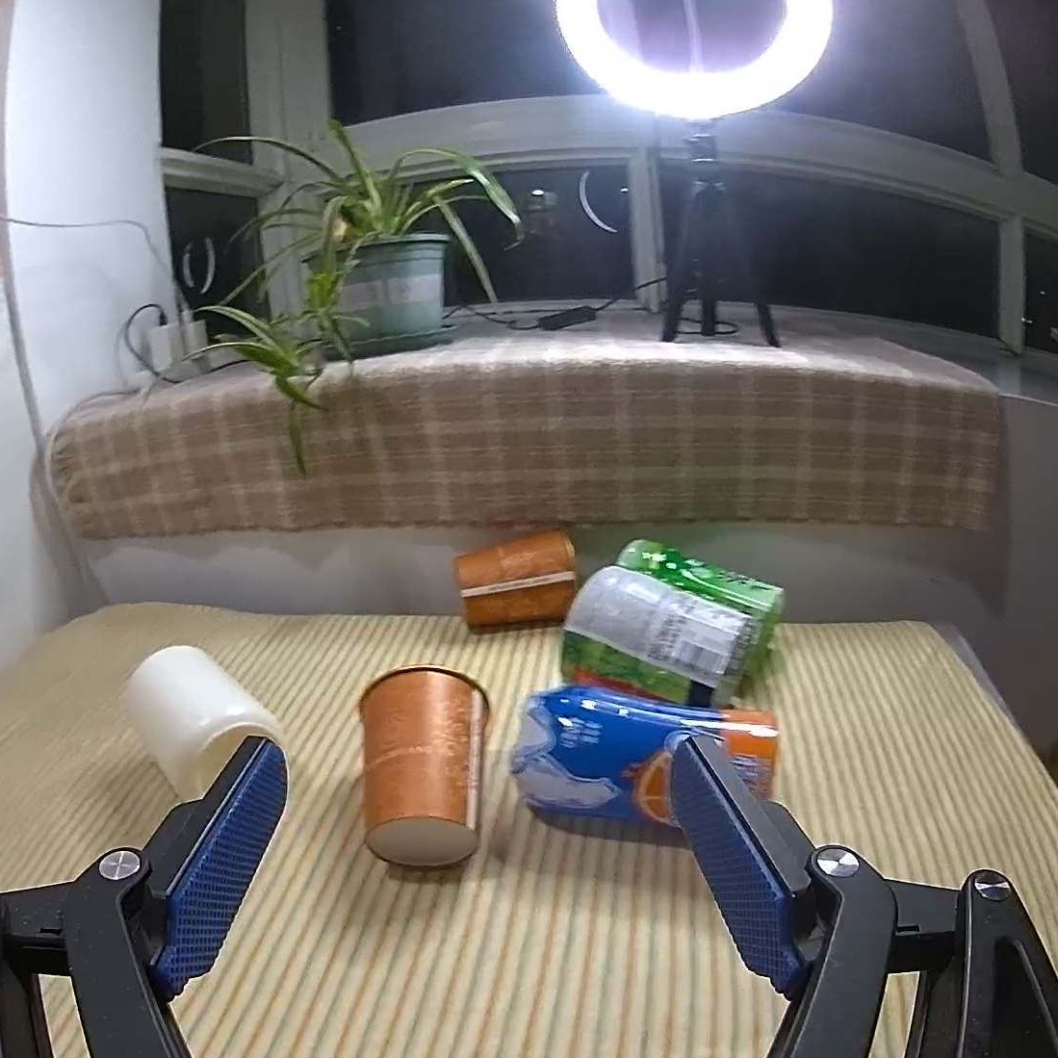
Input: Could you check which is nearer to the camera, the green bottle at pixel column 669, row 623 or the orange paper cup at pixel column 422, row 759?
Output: orange paper cup
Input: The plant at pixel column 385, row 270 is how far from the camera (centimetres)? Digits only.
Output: 49.9
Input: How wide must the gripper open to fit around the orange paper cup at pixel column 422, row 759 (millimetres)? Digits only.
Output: 55
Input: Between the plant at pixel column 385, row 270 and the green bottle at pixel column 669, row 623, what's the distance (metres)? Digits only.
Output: 0.417
